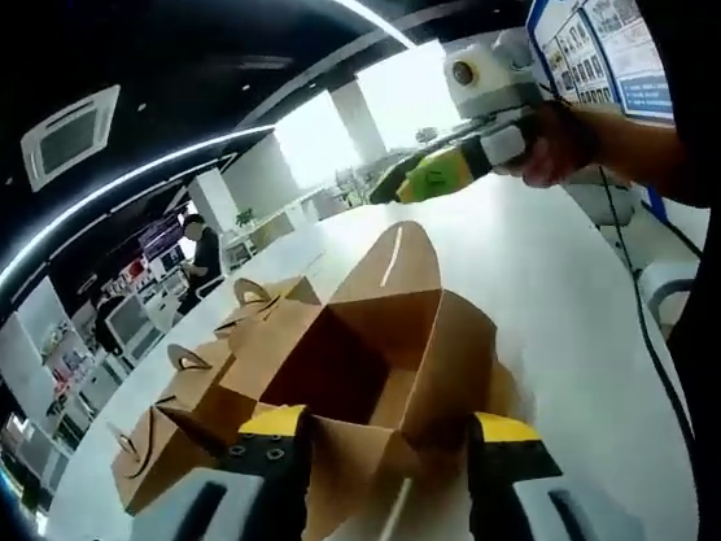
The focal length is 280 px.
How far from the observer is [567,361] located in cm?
15.2

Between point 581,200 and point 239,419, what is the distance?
1.63 m

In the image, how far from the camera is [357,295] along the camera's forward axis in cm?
20.2

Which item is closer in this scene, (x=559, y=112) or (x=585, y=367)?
(x=585, y=367)

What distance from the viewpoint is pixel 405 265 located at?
20.2 cm

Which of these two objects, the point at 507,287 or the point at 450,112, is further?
the point at 450,112

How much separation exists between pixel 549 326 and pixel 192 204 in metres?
6.52

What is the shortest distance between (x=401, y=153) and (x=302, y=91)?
6.819ft

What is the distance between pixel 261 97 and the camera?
348.6cm

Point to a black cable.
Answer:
[649,345]

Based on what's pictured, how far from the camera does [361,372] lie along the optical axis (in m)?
0.21

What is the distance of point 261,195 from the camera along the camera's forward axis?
5.36 m

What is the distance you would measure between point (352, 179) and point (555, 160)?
445.4 centimetres

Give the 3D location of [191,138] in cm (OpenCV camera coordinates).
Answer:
(-265.7, -208.0, 329.3)

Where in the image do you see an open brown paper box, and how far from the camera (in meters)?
(363, 358), 0.217 meters

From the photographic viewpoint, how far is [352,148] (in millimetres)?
4380

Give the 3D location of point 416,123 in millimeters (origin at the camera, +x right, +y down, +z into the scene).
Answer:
(837, -2335, 3827)

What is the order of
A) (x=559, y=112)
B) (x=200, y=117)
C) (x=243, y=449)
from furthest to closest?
(x=200, y=117), (x=559, y=112), (x=243, y=449)

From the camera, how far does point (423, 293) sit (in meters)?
0.17

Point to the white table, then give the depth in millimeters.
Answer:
[558, 345], 169 millimeters
